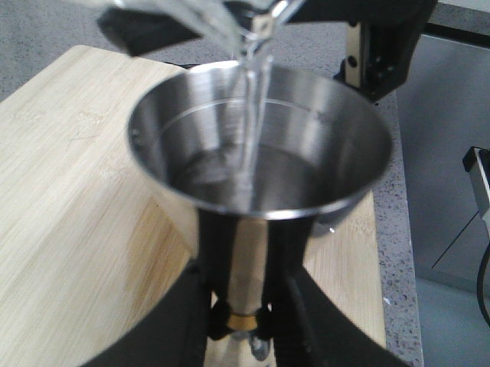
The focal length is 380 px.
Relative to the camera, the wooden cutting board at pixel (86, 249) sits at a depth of 20.1 centimeters.
